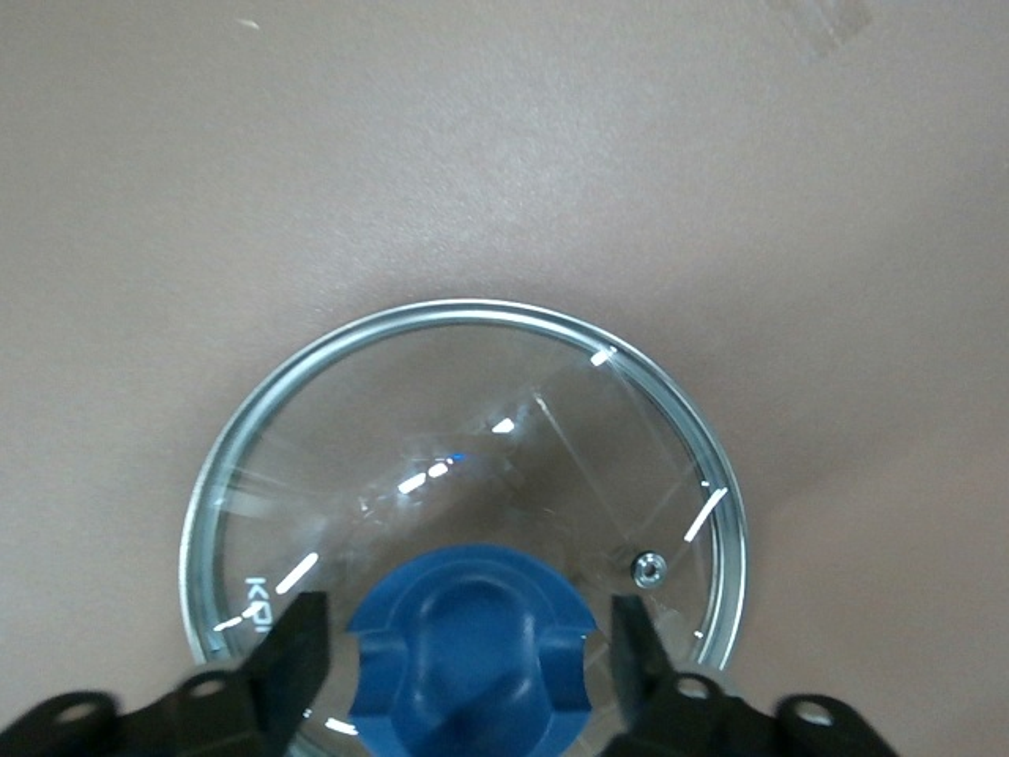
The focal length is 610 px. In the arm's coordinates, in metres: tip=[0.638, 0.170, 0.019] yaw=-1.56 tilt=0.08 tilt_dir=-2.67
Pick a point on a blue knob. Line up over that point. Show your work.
Blue knob: at (464, 655)
Going straight down, the gripper lands at: (471, 616)
Offset right in the image: about -0.001 m
Offset up in the image: about -0.001 m
Image right, in the arm's axes = (cos(yaw), sin(yaw)) = (cos(-1.56), sin(-1.56)) = (0.011, -1.000)
Image up, in the arm's axes = (-sin(yaw), cos(yaw)) = (1.000, 0.011)
Move = offset right * image right + offset up * image up = -0.001 * (0.011, -1.000) + (-0.001) * (1.000, 0.011) = (-0.001, 0.001) m
Target = tip + move = (0.638, 0.170) + (-0.001, 0.001) = (0.637, 0.171) m
Length of the move = sqrt((-0.001)^2 + 0.001^2) = 0.001 m
Lined up before the move (within 0.02 m)? 0.001 < 0.02, so yes
